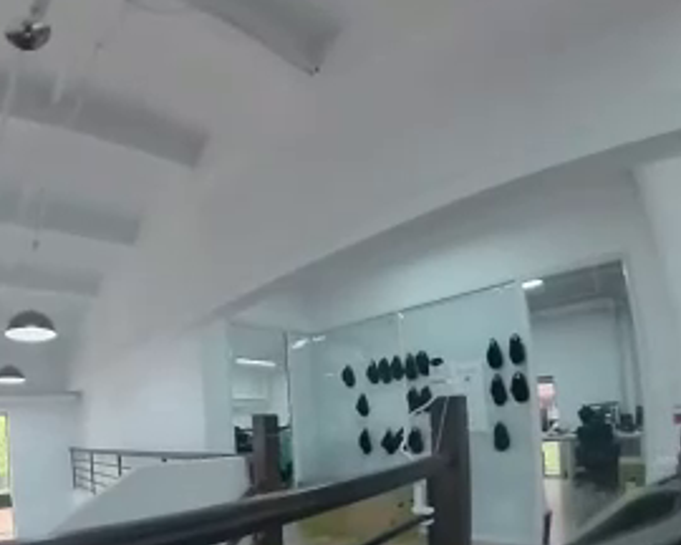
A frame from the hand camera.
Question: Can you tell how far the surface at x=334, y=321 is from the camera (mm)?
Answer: 4606 millimetres

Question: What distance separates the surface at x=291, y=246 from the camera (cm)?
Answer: 261.8 centimetres

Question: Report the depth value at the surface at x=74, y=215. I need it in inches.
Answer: 149.8 inches

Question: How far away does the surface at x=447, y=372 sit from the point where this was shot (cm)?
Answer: 371.6 centimetres

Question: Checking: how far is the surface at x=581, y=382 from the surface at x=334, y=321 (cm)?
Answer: 437.1 centimetres

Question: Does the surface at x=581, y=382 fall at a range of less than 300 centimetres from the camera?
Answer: Nope

